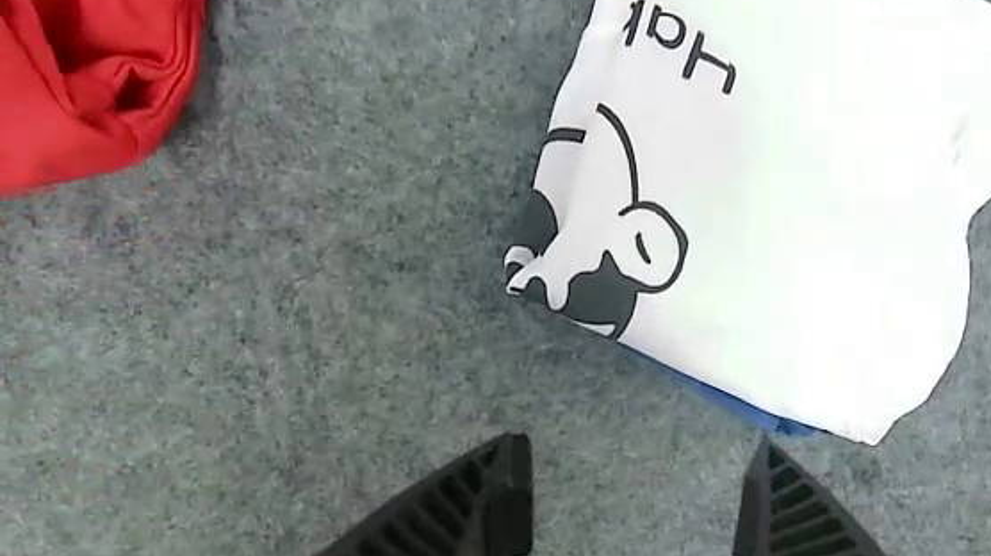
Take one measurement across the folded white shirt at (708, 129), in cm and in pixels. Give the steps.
True size ≈ 14.0 cm
Edges: (567, 72), (967, 235)
Size in pixels = √((967 − 567)² + (235 − 72)²) = 432 px
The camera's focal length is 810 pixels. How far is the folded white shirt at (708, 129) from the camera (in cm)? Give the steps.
Depth = focal length × true size ÷ size in pixels = 810 × 14.0 ÷ 432 = 26.2 cm
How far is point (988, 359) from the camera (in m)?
0.326
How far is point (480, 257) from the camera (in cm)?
27.9
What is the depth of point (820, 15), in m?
0.258
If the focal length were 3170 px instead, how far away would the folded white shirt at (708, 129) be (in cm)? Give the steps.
Depth = focal length × true size ÷ size in pixels = 3170 × 14.0 ÷ 432 = 102.7 cm
